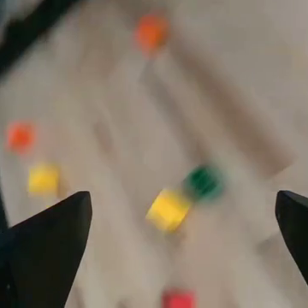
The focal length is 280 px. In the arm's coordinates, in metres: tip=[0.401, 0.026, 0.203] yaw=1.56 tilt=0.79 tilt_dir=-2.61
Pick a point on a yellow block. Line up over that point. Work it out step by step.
Yellow block: at (168, 210)
Spot straight below the gripper: (265, 225)
Offset right in the image ≈ -0.094 m
Offset up in the image ≈ 0.017 m
Image right, in the arm's axes = (cos(yaw), sin(yaw)) = (cos(1.56), sin(1.56)) = (0.011, 1.000)
Image up, in the arm's axes = (-sin(yaw), cos(yaw)) = (-1.000, 0.011)
Move = offset right × image right + offset up × image up = -0.094 × (0.011, 1.000) + 0.017 × (-1.000, 0.011) = (-0.018, -0.094) m
Goal = tip + move = (0.401, 0.026) + (-0.018, -0.094) = (0.383, -0.068) m
Length of the move = √((-0.018)² + (-0.094)²) = 0.096 m
Lined up before moving (within 0.02 m)? 0.096 ≥ 0.02, so no
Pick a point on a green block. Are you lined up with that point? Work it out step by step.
Green block: at (202, 180)
Spot straight below the gripper: (265, 225)
Offset right in the image ≈ -0.061 m
Offset up in the image ≈ 0.048 m
Image right, in the arm's axes = (cos(yaw), sin(yaw)) = (cos(1.56), sin(1.56)) = (0.011, 1.000)
Image up, in the arm's axes = (-sin(yaw), cos(yaw)) = (-1.000, 0.011)
Move = offset right × image right + offset up × image up = -0.061 × (0.011, 1.000) + 0.048 × (-1.000, 0.011) = (-0.049, -0.060) m
Goal = tip + move = (0.401, 0.026) + (-0.049, -0.060) = (0.352, -0.034) m
Length of the move = √((-0.049)² + (-0.060)²) = 0.077 m
Lined up (within 0.02 m)? 0.077 ≥ 0.02, so no
